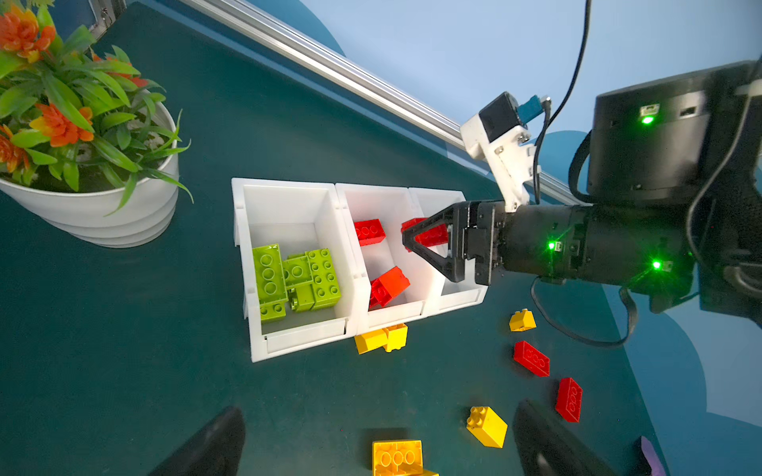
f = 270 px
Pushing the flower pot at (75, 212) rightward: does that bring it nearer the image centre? yes
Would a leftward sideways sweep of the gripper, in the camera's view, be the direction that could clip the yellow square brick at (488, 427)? no
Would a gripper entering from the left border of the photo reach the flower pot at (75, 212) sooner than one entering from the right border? yes
